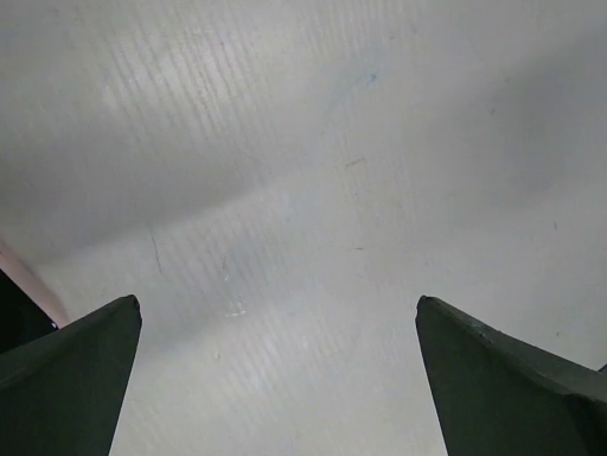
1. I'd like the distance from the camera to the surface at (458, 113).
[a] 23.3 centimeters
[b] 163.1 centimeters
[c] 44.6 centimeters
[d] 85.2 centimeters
[a]
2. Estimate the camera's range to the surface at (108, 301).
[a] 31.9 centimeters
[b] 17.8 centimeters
[b]
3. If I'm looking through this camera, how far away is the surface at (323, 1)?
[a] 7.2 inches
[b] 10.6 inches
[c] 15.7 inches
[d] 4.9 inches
[a]
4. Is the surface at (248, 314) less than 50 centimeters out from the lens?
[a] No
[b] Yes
[b]
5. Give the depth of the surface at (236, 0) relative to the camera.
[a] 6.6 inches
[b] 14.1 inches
[a]
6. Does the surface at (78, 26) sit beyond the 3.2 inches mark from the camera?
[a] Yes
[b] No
[a]
